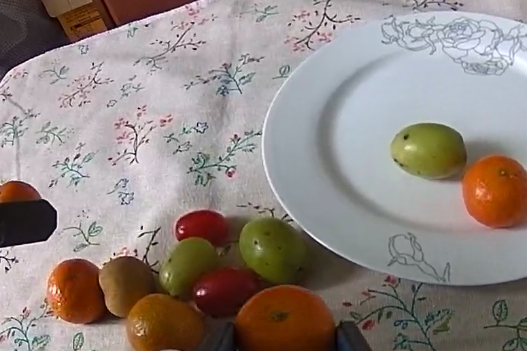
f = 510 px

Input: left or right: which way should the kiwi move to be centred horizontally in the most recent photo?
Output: right
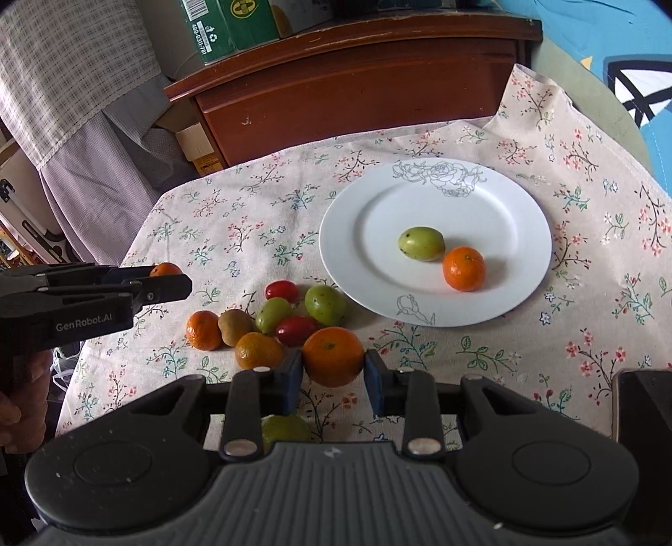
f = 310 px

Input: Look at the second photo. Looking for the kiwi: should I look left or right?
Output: left
